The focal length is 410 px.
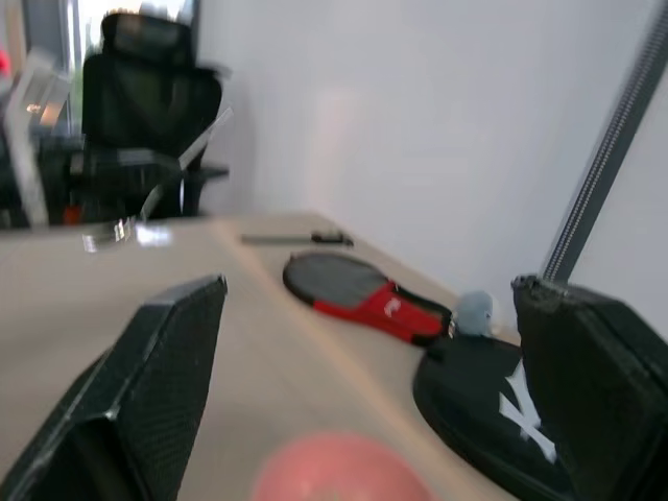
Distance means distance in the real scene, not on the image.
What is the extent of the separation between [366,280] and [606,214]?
0.46 meters

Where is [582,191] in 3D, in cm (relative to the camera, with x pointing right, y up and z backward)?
(47.7, 10.9, -76.0)

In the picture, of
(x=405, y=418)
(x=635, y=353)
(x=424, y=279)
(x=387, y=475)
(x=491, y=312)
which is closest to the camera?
(x=635, y=353)

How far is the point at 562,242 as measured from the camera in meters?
0.79

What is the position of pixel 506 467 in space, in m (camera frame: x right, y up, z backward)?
(0.168, -0.206, -0.383)

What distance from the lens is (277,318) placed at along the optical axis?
569 millimetres

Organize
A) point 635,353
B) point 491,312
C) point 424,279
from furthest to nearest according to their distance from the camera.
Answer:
point 424,279
point 491,312
point 635,353

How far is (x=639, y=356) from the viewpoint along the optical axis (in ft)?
0.20

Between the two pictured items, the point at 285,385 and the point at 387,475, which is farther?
the point at 285,385

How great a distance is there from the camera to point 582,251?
29.95 inches

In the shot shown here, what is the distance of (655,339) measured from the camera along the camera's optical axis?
65mm

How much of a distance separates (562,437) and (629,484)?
0.02m

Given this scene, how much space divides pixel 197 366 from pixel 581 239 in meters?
0.85

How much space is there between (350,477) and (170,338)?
12.44 inches

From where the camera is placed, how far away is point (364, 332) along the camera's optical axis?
57.2 centimetres

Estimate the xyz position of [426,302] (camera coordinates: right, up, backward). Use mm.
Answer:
(150, -81, -632)

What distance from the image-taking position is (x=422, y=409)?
45.1cm

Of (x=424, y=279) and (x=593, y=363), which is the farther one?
(x=424, y=279)

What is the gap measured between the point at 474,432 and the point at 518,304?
0.37 metres

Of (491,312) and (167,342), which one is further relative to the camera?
(491,312)

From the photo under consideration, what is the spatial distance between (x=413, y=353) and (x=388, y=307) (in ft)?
0.27

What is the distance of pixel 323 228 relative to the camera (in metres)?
0.91

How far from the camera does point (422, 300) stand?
639 mm
